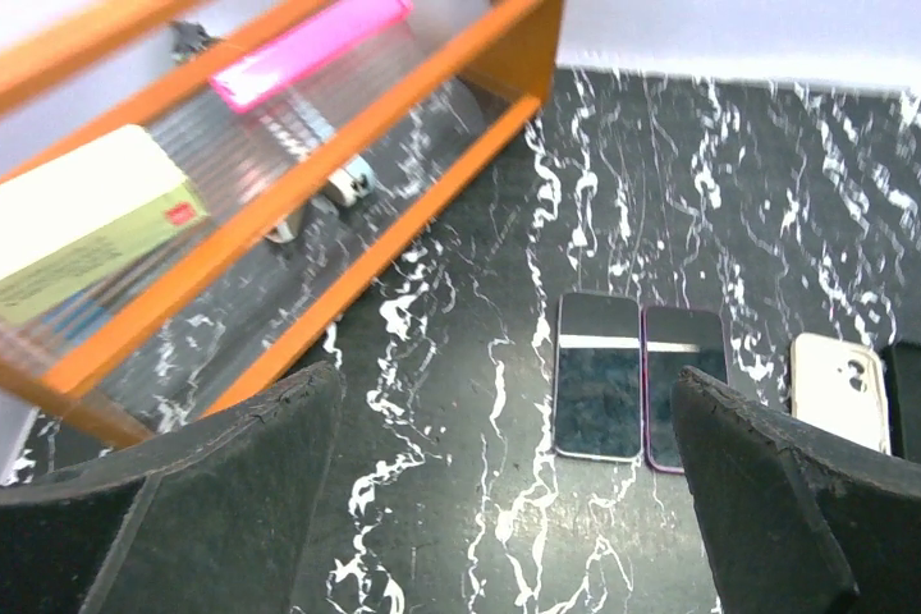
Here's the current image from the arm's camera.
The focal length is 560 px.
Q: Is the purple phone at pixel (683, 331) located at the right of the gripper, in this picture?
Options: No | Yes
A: Yes
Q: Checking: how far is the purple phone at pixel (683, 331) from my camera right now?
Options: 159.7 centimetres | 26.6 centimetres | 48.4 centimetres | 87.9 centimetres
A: 48.4 centimetres
